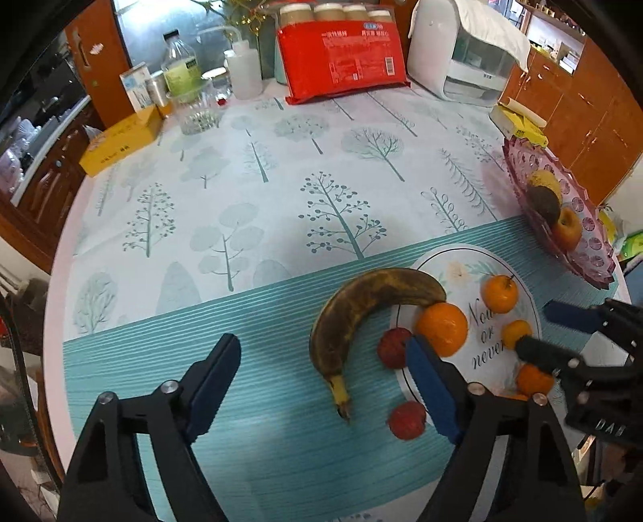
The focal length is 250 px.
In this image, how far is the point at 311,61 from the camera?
0.301m

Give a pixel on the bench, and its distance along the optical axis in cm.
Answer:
(241,193), 27.3 cm

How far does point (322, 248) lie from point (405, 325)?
0.355ft

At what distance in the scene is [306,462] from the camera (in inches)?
6.25

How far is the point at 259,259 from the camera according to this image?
236 mm

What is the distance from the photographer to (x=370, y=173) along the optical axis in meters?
0.289

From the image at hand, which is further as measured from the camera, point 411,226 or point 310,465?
point 411,226

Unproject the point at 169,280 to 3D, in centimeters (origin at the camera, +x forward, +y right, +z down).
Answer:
(22.5, -15.7, 0.9)

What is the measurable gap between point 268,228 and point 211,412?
8.00 inches

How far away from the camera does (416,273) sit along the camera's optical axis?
20.2 cm

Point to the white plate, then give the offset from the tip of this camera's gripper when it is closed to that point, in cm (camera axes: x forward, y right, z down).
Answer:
(458, 264), offset (10.7, 15.0, -4.4)

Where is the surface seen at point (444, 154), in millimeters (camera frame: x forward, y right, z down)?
(319, 194, -183)

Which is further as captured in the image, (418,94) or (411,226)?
(418,94)

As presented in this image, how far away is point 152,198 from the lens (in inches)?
10.85

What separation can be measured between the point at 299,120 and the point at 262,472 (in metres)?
0.455

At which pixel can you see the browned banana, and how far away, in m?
[361,300], 0.190 m

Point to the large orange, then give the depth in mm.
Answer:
(441, 328), 176 mm

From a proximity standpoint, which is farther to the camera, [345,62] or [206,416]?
[345,62]

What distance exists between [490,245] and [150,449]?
1.437 ft

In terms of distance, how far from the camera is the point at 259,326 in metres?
0.209

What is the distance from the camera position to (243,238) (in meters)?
0.246
